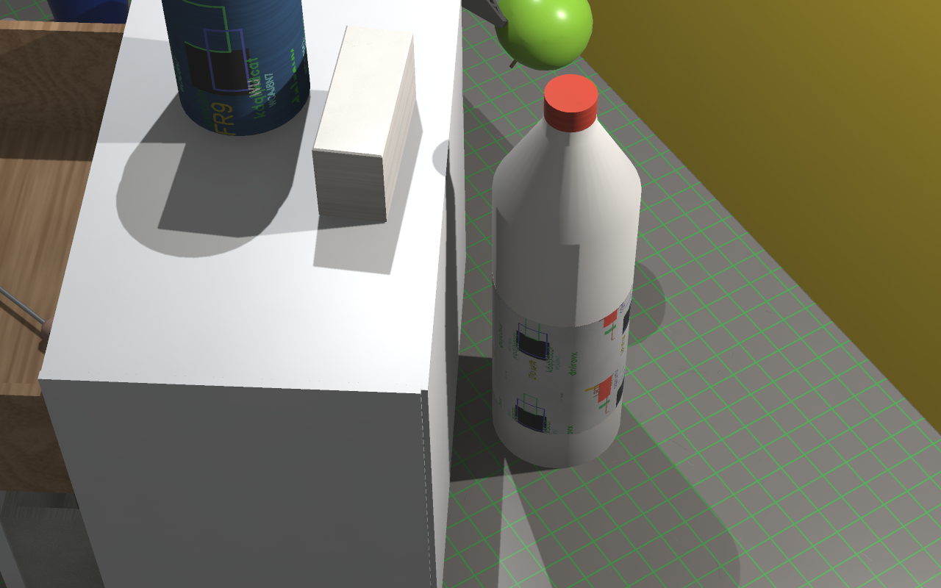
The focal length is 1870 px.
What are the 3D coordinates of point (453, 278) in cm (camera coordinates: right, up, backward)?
(-1.1, 1.0, -120.1)

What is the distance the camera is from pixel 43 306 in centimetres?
117.6

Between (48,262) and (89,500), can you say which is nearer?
(89,500)

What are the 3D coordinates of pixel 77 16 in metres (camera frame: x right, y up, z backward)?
(-0.300, 0.212, -1.430)

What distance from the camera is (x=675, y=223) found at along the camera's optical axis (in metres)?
1.39

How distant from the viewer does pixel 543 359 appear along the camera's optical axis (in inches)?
45.89

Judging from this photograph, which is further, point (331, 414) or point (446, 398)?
point (446, 398)

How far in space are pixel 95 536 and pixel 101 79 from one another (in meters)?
0.31

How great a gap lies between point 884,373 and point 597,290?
0.52 m

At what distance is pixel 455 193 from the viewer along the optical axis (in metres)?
1.19

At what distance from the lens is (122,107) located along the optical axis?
3.645 ft

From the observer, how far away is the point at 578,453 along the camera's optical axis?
1247 mm

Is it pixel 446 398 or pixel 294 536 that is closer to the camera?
pixel 294 536

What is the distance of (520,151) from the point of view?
3.545 feet

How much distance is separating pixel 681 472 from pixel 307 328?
13.89 inches

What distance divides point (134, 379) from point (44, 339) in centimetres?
19.5

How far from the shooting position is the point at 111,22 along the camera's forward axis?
1.45 meters
